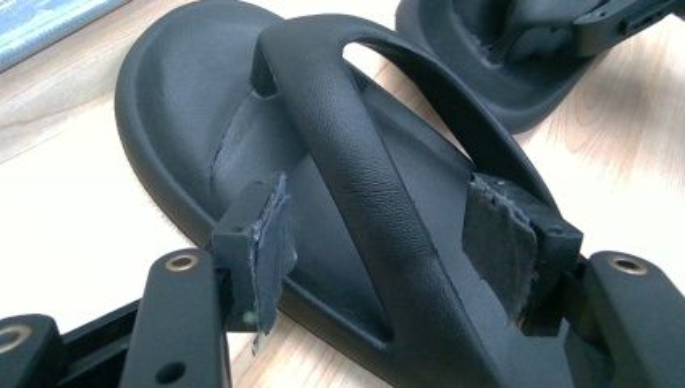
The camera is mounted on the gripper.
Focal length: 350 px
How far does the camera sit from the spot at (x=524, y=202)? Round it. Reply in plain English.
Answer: The depth is 8 cm.
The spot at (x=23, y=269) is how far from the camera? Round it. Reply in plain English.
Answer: 13 cm.
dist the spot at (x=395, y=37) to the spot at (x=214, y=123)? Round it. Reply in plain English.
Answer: That's roughly 8 cm.
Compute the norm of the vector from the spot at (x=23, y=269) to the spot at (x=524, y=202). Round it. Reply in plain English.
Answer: They're about 17 cm apart.
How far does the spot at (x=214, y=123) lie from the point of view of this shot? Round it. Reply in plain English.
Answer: 15 cm or so.
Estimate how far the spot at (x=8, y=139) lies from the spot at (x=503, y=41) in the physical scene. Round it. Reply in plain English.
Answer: ~25 cm
